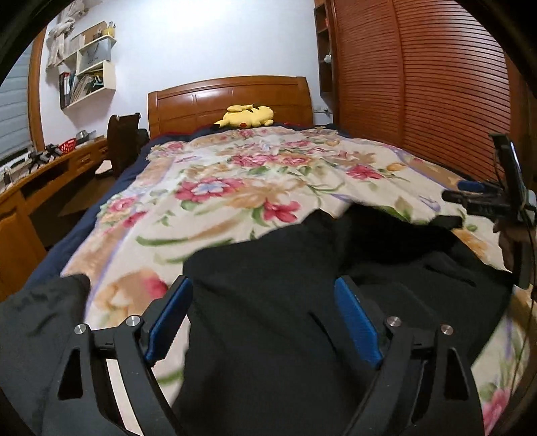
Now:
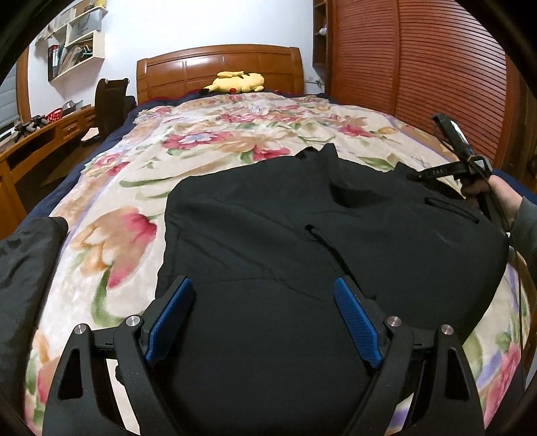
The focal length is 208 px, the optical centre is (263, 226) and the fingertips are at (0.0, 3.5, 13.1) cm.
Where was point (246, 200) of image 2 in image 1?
[256, 280]
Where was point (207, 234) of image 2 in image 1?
[223, 318]
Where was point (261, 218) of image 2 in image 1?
[269, 305]
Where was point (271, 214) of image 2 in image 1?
[278, 300]
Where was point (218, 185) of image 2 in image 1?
[230, 263]
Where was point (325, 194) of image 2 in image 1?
[330, 270]
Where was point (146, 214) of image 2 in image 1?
[165, 281]
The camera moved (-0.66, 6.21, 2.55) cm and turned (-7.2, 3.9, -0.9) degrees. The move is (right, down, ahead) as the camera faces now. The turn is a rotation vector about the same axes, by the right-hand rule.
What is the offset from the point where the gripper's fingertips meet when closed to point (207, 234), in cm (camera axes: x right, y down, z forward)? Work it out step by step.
In image 1: (223, 318)
Lens distortion: too large to triangulate
Depth ≈ 17.3 cm
Right of the camera = (x - centre x) * depth / focal length = (207 - 263) * 17.3 / 208 = -4.7 cm
Down from the camera = (y - centre y) * depth / focal length = (234 - 226) * 17.3 / 208 = 0.7 cm
Offset = (right, down, depth) - fingertips = (-4.7, 0.7, 17.3) - (0.0, 3.5, 13.1) = (-4.7, -2.8, 4.2) cm
Between the fingers? no
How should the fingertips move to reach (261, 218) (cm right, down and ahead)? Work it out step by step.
In image 1: (269, 305)
Lens distortion: too large to triangulate
Depth ≈ 17.7 cm
Right of the camera = (x - centre x) * depth / focal length = (261 - 263) * 17.7 / 208 = -0.2 cm
Down from the camera = (y - centre y) * depth / focal length = (218 - 226) * 17.7 / 208 = -0.7 cm
Offset = (right, down, depth) - fingertips = (-0.2, -0.7, 17.7) - (0.0, 3.5, 13.1) = (-0.2, -4.2, 4.6) cm
Between the fingers? no
